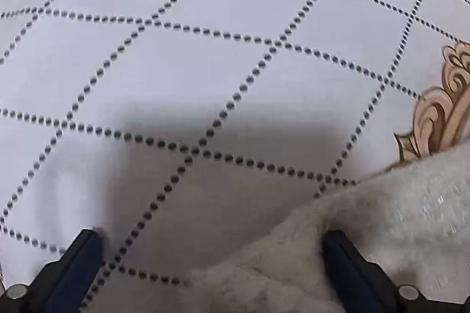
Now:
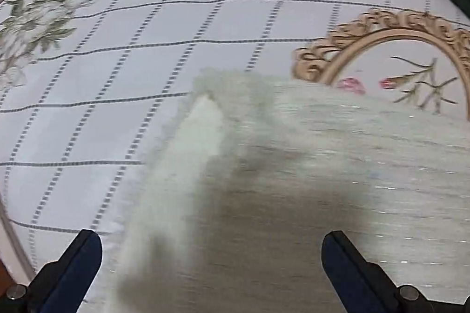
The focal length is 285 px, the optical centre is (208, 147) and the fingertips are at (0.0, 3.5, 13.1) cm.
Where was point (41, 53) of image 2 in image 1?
out of view
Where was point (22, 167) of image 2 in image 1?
out of view
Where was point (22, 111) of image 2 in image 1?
[13, 18]
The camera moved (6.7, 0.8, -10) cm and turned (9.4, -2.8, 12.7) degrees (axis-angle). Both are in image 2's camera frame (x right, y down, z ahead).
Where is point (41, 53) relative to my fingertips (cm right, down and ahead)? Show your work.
In image 1: out of view, so can't triangulate
Depth by eye: about 25.3 cm
Right of the camera: about -17.8 cm
Down from the camera: about -10.0 cm
From the fingertips = (right, down, depth) - fingertips = (-17.8, -10.0, 25.3) - (0.0, 3.5, 13.1) = (-17.8, -13.5, 12.2) cm
Between the fingers? no
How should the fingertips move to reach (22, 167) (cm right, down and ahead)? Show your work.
In image 1: out of view, so can't triangulate
Depth by eye: about 22.0 cm
Right of the camera: about -17.0 cm
Down from the camera: about 1.8 cm
From the fingertips = (right, down, depth) - fingertips = (-17.0, 1.8, 22.0) - (0.0, 3.5, 13.1) = (-17.0, -1.7, 8.9) cm
Between the fingers? no
